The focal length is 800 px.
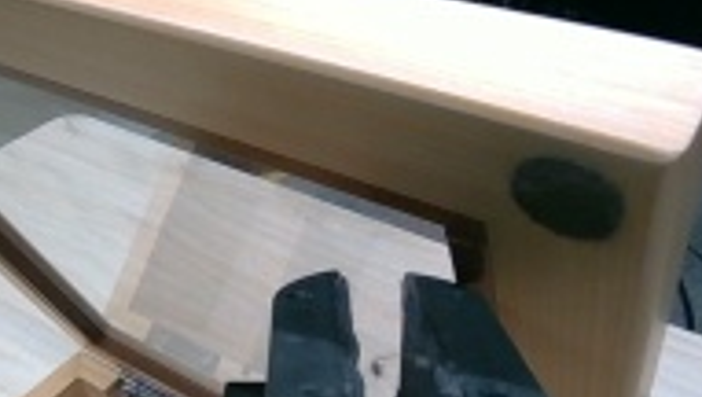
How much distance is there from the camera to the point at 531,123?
75 millimetres

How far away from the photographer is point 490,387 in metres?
0.08

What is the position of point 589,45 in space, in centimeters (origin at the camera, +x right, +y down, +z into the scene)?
(2.3, -1.4, 7.9)

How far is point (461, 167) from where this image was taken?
0.277 ft

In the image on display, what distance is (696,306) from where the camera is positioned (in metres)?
1.43

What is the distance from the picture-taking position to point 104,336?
1.042ft

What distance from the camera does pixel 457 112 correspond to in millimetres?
78

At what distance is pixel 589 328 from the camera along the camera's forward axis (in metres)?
0.10

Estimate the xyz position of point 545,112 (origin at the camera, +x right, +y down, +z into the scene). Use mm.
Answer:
(18, -8, 75)

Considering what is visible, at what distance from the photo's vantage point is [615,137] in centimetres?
7.2

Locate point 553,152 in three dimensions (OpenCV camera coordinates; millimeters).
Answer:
(19, -4, 76)

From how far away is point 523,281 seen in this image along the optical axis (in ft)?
0.31
